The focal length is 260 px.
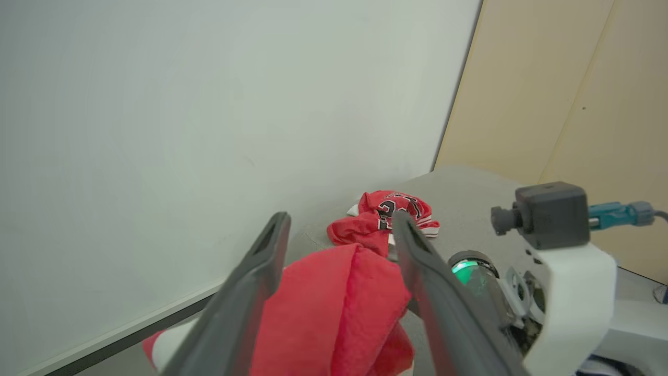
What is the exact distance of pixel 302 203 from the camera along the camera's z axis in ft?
2.91

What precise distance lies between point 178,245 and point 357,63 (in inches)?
29.51

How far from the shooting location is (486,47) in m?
1.21

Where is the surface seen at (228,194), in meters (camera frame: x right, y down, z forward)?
(-0.274, -0.013, 0.659)

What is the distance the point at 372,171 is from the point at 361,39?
531mm

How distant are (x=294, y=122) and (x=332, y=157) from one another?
223 millimetres

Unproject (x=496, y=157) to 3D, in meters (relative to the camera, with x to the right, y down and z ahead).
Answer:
(0.853, -0.222, 1.324)

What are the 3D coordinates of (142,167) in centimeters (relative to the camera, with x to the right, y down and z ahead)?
(-37.8, -6.2, 49.0)

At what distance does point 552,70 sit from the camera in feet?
3.52

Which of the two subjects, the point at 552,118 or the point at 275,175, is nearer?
the point at 275,175

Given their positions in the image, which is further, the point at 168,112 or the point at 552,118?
the point at 552,118

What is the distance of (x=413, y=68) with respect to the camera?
3.546ft

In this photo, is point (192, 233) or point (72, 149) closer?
point (72, 149)

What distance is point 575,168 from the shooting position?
110.9 cm

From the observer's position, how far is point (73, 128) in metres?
0.39

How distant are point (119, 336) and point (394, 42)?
47.34 inches

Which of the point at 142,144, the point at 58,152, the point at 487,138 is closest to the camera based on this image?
the point at 58,152

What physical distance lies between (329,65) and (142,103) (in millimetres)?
498

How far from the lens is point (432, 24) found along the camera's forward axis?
106.6 centimetres

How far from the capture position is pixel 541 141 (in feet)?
3.86

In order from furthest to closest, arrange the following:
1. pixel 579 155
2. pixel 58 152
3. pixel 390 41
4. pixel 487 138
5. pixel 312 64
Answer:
pixel 487 138 → pixel 579 155 → pixel 390 41 → pixel 312 64 → pixel 58 152

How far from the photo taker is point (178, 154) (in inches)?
21.00

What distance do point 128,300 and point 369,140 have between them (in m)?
0.91
